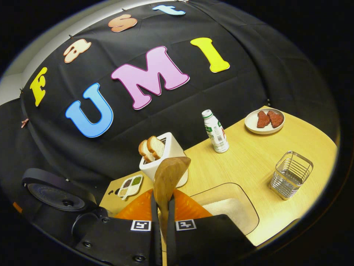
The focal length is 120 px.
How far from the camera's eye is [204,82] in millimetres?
626

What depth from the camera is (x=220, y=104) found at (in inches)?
27.01

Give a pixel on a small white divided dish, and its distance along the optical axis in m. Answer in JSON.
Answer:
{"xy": [130, 185], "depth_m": 0.526}

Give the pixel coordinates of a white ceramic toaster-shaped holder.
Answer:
[166,155]

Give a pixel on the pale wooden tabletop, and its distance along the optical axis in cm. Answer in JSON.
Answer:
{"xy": [249, 162], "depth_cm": 35.9}

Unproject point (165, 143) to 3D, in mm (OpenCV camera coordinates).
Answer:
(-44, 46, 449)

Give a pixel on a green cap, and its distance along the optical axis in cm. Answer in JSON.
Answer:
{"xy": [207, 113], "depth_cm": 42.8}

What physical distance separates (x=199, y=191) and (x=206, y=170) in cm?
11.0

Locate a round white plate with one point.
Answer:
(264, 121)

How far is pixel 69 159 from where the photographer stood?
542 millimetres

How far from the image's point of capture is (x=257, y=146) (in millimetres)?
401

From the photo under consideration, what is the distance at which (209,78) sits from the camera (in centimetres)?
62.2

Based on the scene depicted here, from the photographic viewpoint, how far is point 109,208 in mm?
418

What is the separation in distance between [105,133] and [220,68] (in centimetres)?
85.4

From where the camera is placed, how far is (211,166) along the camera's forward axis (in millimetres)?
449

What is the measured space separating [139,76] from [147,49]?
213 millimetres

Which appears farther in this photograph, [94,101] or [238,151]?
[94,101]

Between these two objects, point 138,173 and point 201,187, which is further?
point 138,173

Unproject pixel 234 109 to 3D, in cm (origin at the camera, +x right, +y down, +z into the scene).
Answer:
(38.7, -17.8, 70.9)

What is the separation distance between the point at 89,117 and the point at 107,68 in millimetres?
357

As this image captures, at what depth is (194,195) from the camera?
14.20 inches

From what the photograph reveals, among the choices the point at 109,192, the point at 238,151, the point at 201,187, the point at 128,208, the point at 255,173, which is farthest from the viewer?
the point at 109,192
